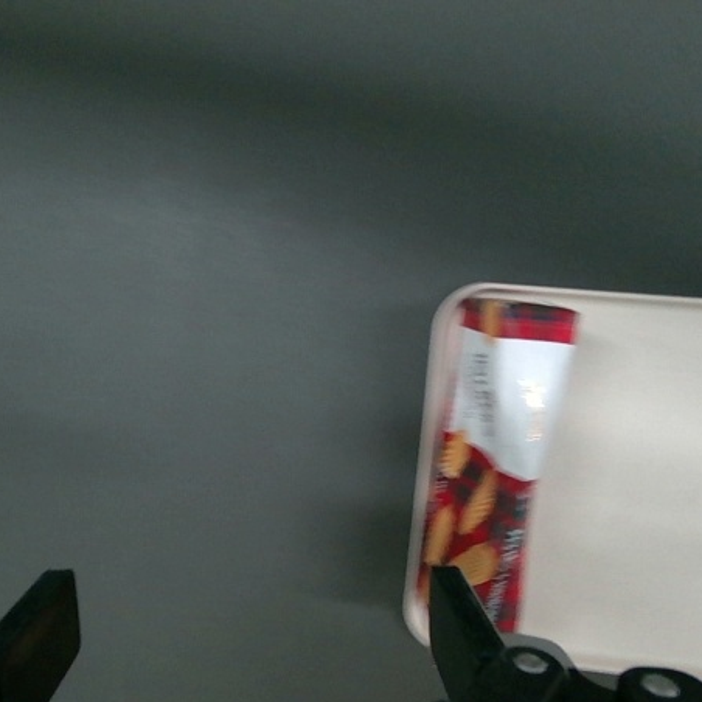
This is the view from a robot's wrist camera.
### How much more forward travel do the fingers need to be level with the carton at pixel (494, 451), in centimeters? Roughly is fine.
20 centimeters

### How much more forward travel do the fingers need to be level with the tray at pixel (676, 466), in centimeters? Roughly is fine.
23 centimeters

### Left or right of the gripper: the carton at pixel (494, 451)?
right

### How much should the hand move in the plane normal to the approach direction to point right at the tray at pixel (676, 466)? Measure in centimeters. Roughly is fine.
right by 27 centimeters, then down by 5 centimeters

